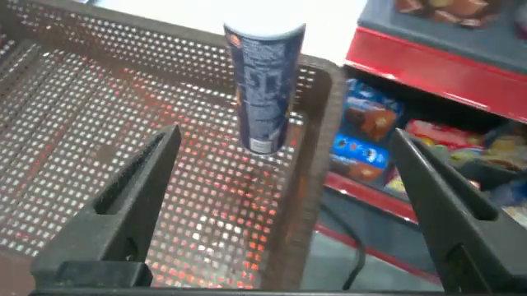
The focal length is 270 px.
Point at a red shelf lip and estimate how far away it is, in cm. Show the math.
Position in the image: (482, 85)
Edge pixels: (435, 93), (447, 53)
Span in the image = √((447 - 435)² + (93 - 53)²) = 42 px
Actual span ≈ 4.1 cm
Depth = focal length · actual span / span in the image = 270 · 4.1 / 42 = 26.4 cm
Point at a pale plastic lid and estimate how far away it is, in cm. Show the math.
Position in the image: (264, 19)
Edge pixels: (224, 19), (304, 19)
Span in the image = 304 - 224 = 80 px
Actual span ≈ 5.3 cm
Depth = focal length · actual span / span in the image = 270 · 5.3 / 80 = 17.9 cm
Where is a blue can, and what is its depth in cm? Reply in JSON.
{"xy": [264, 53], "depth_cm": 18.6}
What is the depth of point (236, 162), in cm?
35.5
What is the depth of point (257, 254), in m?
0.311
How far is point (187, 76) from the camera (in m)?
0.397
